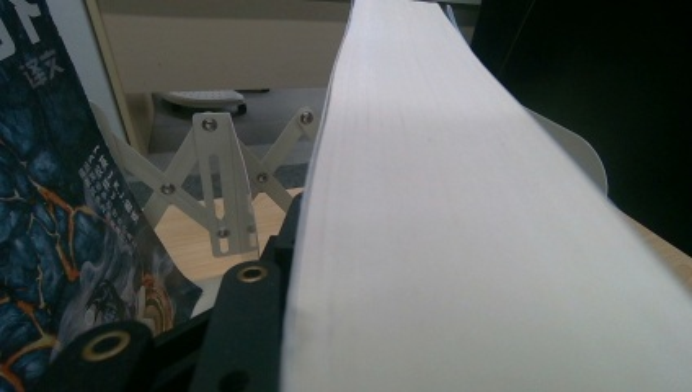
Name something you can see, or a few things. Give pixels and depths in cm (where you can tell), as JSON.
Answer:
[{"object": "white page block", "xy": [457, 245]}, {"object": "dark cover", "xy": [57, 221], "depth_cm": 15.8}]

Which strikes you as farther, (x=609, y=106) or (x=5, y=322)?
(x=609, y=106)

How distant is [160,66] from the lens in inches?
49.08

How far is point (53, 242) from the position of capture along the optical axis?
0.15 m

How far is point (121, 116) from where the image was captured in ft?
4.25

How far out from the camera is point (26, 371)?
5.23 inches

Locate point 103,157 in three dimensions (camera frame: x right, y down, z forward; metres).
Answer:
(-0.141, -0.022, 0.204)

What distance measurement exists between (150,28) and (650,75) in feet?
5.14

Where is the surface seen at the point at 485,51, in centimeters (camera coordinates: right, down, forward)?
(53.0, -55.3, 134.7)

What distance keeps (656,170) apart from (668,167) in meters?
0.03

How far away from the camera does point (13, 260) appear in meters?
0.13

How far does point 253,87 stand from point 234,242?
1239 millimetres

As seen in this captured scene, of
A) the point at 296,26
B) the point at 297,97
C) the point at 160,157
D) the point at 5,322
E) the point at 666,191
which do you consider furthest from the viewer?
the point at 297,97

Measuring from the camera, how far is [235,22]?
48.73 inches

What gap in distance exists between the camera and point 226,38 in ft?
4.14

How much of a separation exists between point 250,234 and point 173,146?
152.1cm

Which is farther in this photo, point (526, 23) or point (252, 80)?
point (252, 80)

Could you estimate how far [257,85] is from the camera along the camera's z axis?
1411 millimetres
